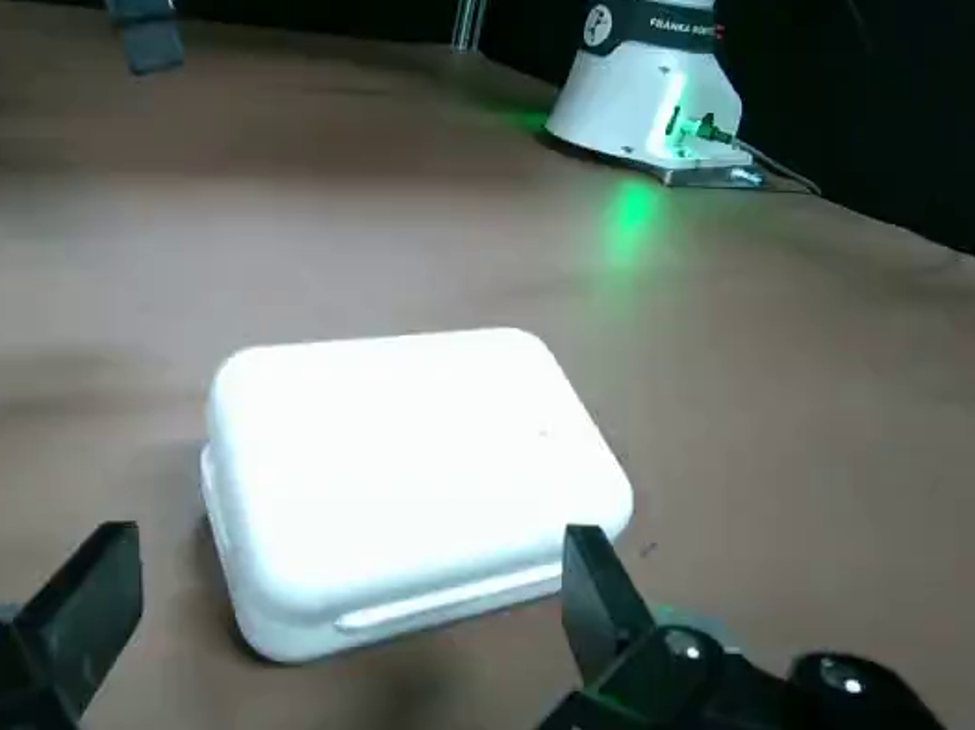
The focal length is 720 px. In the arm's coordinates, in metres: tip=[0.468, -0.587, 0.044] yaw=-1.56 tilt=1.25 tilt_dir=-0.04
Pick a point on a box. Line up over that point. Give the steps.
Box: at (412, 467)
Where the gripper would land: (350, 572)
Gap right in the image ≈ 0.012 m
Gap up in the image ≈ 0.025 m
Image right, in the arm's axes = (cos(yaw), sin(yaw)) = (cos(-1.56), sin(-1.56)) = (0.011, -1.000)
Image up, in the arm's axes = (-sin(yaw), cos(yaw)) = (1.000, 0.011)
Move = gap right * image right + gap up * image up = 0.012 * (0.011, -1.000) + 0.025 * (1.000, 0.011) = (0.025, -0.012) m
Target = tip + move = (0.468, -0.587) + (0.025, -0.012) = (0.493, -0.599) m
Distance to move = sqrt(0.025^2 + (-0.012)^2) = 0.028 m
Lined up before moving (within 0.02 m)? 0.028 >= 0.02, so no
